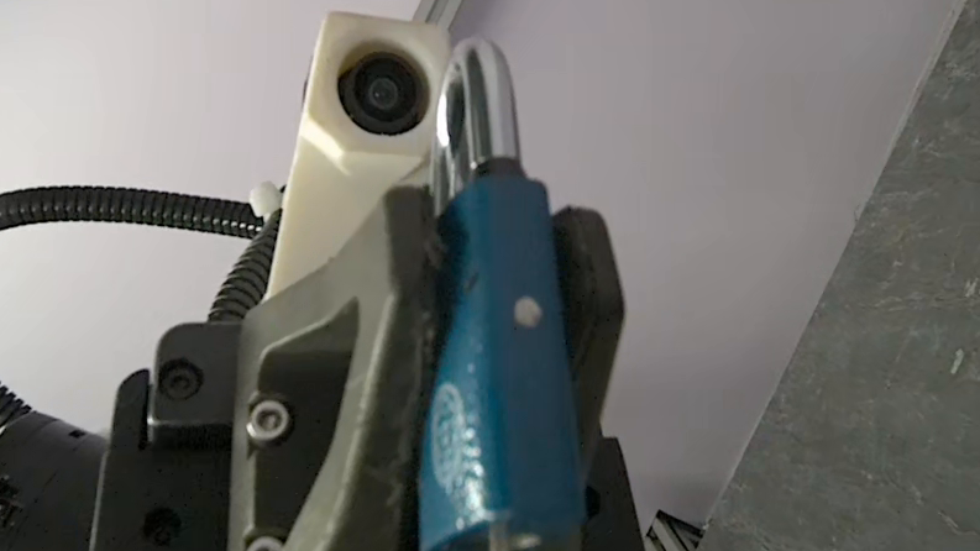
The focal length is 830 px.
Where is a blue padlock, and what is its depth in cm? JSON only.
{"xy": [501, 440], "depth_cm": 8.5}
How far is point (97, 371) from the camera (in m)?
0.668
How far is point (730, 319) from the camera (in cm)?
73.9
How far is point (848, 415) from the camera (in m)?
0.599
